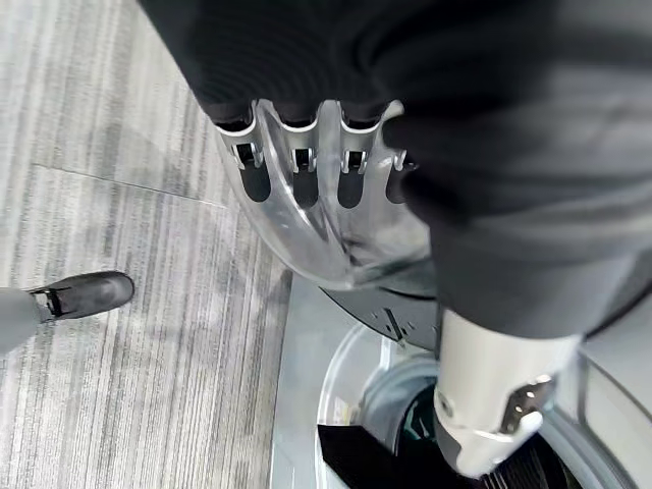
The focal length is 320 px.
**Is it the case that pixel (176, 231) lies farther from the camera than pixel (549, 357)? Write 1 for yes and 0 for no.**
1

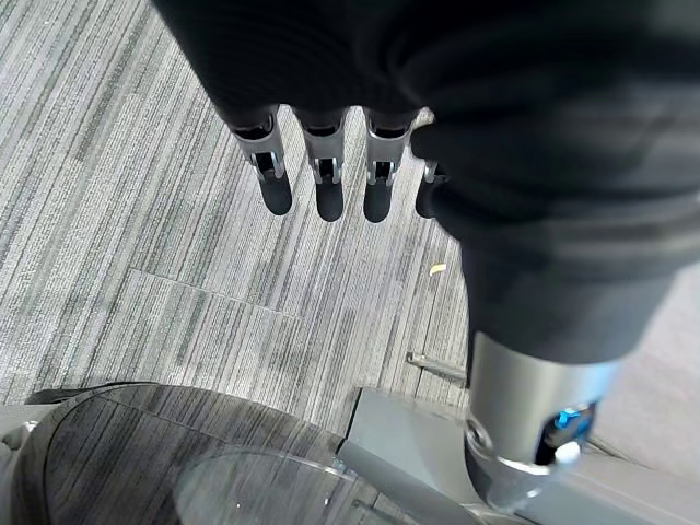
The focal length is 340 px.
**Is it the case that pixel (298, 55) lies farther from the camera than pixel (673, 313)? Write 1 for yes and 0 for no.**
0

